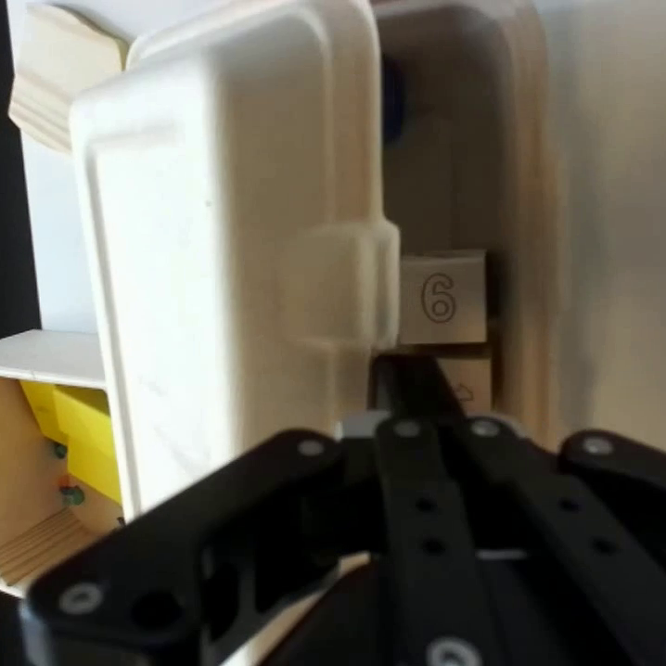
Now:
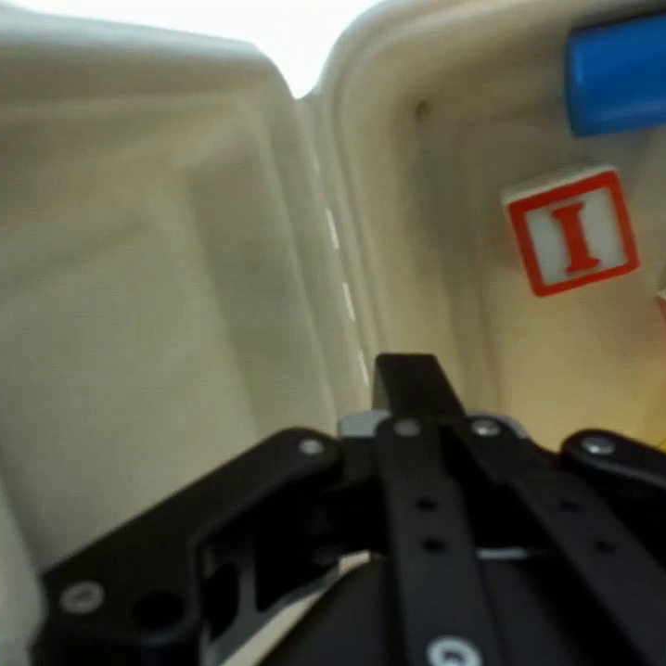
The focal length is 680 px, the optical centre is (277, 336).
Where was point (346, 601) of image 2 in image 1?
on the gripper
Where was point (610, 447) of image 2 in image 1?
on the gripper
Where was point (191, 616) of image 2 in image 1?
on the gripper
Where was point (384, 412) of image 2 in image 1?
on the gripper
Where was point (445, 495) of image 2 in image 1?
on the gripper
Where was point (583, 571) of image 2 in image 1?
on the gripper
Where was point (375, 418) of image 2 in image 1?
on the gripper
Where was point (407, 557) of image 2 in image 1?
on the gripper
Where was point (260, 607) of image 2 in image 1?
on the gripper
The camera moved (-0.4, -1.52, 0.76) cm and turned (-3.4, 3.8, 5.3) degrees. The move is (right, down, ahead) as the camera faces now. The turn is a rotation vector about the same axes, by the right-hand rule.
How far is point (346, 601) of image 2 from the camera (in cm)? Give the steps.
In image 1: it moves with the camera, so can't triangulate
Estimated depth ≈ 8.8 cm
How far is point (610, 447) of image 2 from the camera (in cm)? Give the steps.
In image 1: it moves with the camera, so can't triangulate
Estimated depth ≈ 11.9 cm
